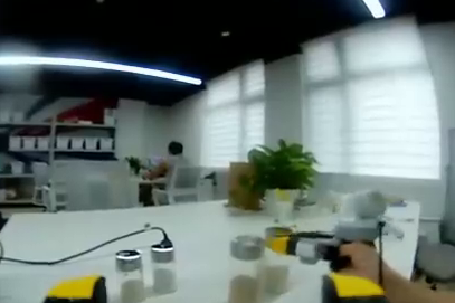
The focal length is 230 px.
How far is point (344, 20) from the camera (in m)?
2.09
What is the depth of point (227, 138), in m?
4.00
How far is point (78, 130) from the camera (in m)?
4.38
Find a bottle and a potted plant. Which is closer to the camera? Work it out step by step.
Bottle: at (247, 248), depth ≈ 33.8 cm
Potted plant: at (284, 168), depth ≈ 104.9 cm
Comparison: 33.8 < 104.9
Closer: bottle
